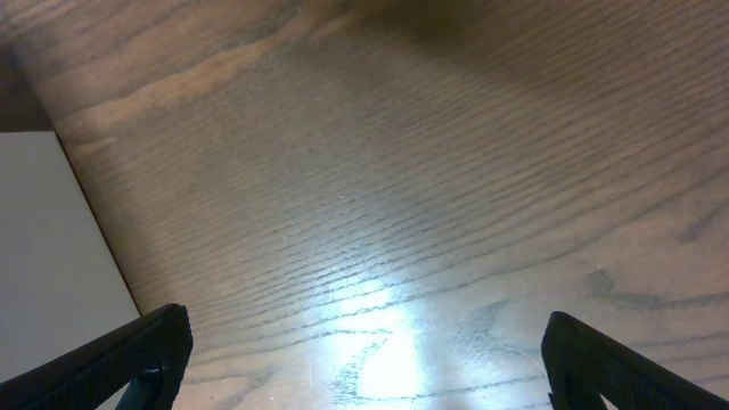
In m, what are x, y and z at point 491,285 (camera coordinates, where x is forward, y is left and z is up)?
(0.220, -0.078, -0.049)

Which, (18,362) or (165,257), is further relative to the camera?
(165,257)

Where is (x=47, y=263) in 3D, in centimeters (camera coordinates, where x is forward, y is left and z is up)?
(20.6, 17.7, -3.4)

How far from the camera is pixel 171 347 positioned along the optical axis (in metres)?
0.09

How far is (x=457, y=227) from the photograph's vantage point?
0.21 metres

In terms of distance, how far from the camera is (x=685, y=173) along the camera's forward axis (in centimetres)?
19.3

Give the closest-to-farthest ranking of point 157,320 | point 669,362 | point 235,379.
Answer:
point 157,320, point 669,362, point 235,379

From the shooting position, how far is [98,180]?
0.782ft

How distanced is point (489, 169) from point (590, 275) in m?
0.09

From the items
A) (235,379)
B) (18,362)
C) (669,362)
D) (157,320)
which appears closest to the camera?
(157,320)

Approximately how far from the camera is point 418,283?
0.23m

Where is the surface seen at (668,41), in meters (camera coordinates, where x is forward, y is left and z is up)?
(0.182, -0.153, 0.080)

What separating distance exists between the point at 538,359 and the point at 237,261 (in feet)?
0.65

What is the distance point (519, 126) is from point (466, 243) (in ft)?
0.23

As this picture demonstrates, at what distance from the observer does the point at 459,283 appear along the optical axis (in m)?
0.22

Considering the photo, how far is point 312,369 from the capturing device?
247 millimetres

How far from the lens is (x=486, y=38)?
19.2 cm

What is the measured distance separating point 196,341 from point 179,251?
0.215 ft

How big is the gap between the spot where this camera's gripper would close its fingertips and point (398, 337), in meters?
0.15

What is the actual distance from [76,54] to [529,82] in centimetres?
26.4

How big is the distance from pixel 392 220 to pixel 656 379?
16.2 cm

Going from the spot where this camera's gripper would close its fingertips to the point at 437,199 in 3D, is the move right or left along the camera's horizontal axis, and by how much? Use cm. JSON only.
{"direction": "right", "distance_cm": 4.4}

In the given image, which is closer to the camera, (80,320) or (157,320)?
(157,320)

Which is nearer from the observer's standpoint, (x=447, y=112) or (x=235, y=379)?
(x=447, y=112)

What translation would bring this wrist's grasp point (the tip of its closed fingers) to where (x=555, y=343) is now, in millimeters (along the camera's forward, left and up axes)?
(-5, -48, 1)

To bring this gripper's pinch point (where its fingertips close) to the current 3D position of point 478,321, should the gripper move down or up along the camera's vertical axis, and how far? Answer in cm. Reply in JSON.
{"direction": "down", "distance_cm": 3.7}

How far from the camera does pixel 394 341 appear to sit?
0.23 meters
